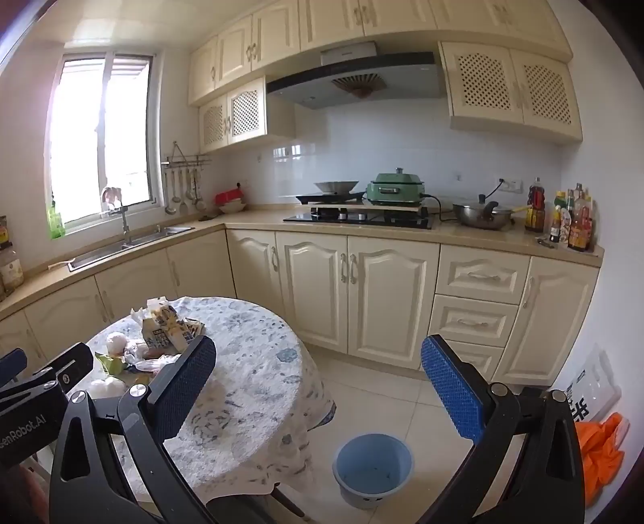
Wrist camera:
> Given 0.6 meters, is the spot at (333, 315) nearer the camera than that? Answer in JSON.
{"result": false}
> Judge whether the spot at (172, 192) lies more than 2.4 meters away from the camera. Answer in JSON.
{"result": false}
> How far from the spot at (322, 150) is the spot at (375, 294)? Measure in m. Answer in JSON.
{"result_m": 1.04}
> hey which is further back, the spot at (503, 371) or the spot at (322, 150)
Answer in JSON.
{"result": "spot at (322, 150)"}
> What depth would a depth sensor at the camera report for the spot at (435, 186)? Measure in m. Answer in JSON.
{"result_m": 1.28}
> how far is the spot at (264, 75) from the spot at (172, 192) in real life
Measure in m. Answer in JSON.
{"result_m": 1.07}
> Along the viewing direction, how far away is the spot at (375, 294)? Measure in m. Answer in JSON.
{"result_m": 1.10}
